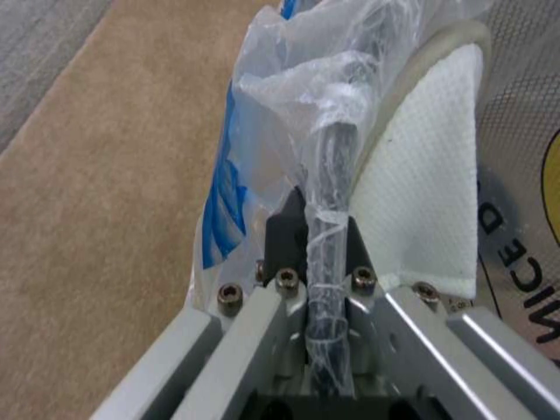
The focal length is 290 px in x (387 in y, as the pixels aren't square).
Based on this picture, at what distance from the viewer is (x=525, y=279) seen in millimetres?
201

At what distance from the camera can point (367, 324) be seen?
0.298 feet

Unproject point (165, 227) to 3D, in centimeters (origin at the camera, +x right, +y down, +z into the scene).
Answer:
(-16.5, 1.9, 41.2)

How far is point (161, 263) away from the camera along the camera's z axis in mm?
387

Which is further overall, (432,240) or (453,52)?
(432,240)

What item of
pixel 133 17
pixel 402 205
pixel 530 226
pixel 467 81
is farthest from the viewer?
pixel 133 17

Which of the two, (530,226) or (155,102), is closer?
(530,226)

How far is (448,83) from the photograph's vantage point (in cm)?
13.3

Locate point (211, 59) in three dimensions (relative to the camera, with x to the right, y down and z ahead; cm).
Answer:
(-14.5, -24.0, 60.7)

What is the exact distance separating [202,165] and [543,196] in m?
0.419

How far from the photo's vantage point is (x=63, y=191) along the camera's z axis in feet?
1.347

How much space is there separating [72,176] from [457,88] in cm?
48.8

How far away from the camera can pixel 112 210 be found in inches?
16.08

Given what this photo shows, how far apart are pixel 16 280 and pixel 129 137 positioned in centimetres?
21.1

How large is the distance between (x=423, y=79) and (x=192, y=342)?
13.0cm

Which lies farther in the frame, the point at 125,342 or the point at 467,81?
the point at 125,342

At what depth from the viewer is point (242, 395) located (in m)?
0.065

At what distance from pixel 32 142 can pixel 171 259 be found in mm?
271

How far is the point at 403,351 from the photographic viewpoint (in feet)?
0.255

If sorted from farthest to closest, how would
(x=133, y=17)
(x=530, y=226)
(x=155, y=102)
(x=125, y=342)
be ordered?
(x=133, y=17)
(x=155, y=102)
(x=125, y=342)
(x=530, y=226)

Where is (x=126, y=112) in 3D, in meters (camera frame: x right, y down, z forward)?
(-0.267, -0.127, 0.494)

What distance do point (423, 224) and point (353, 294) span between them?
0.273 ft

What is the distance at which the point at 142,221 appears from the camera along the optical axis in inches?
16.10
